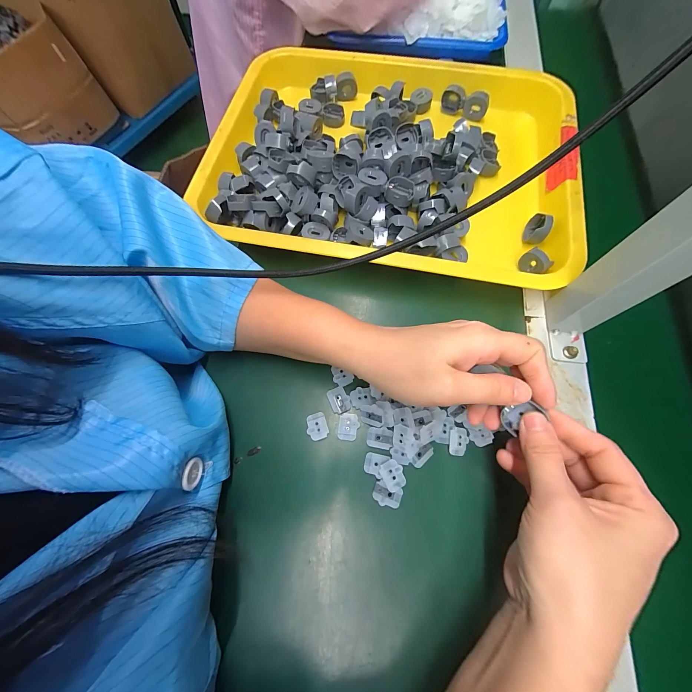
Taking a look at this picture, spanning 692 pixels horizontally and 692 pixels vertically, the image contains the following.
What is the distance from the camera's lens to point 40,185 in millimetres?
161

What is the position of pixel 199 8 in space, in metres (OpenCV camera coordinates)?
(-0.241, -0.555, 0.485)

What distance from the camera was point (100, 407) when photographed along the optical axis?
18.2 centimetres

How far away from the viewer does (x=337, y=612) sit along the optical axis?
0.206 metres

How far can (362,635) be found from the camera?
203mm

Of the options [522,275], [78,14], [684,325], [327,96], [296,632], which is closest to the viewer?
[296,632]

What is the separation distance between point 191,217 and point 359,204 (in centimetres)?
14.8

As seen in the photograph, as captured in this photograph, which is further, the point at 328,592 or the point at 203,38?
the point at 203,38

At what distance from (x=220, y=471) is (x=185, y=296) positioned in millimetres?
134

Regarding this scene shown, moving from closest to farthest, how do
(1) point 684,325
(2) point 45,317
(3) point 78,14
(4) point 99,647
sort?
(4) point 99,647
(2) point 45,317
(1) point 684,325
(3) point 78,14

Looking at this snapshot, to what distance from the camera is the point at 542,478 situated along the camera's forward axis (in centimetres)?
16.1

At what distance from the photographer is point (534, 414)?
186mm

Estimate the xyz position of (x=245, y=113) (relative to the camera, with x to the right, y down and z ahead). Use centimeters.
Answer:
(-11.6, -26.8, 34.1)

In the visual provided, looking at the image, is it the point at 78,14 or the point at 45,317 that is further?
the point at 78,14

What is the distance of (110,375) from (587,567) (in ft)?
0.948

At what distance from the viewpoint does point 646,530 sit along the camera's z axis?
0.470 ft

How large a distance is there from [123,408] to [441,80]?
0.481 m

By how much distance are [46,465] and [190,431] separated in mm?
65

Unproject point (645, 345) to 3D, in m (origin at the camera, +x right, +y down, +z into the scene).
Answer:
(0.401, -0.001, 0.396)

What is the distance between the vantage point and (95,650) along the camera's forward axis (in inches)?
5.43

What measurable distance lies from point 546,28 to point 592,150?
98.3 cm

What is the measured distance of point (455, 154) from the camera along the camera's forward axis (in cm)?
29.8

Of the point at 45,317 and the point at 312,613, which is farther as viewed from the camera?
the point at 312,613
